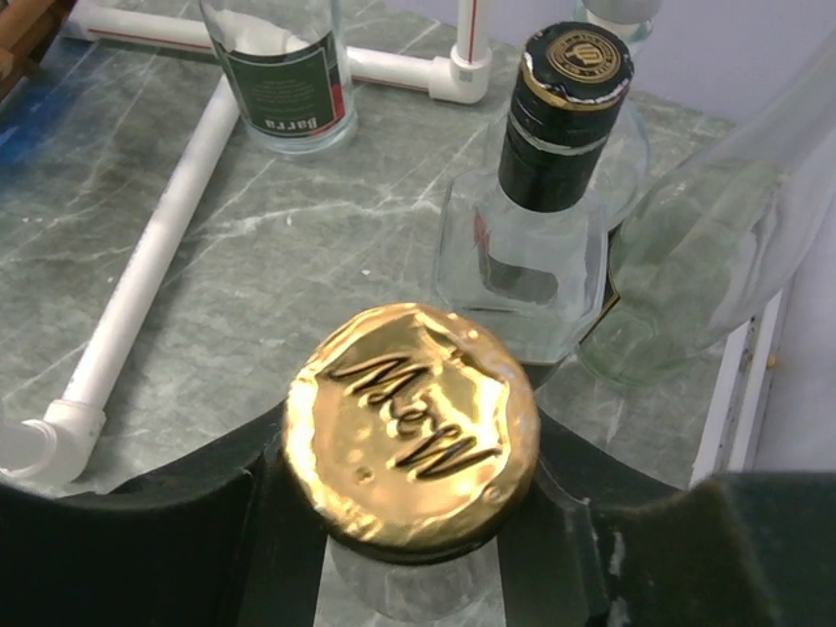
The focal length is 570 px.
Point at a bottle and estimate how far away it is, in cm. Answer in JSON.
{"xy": [280, 48], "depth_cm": 37.0}
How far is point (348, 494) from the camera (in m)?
0.08
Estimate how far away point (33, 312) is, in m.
0.41
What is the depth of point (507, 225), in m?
0.19
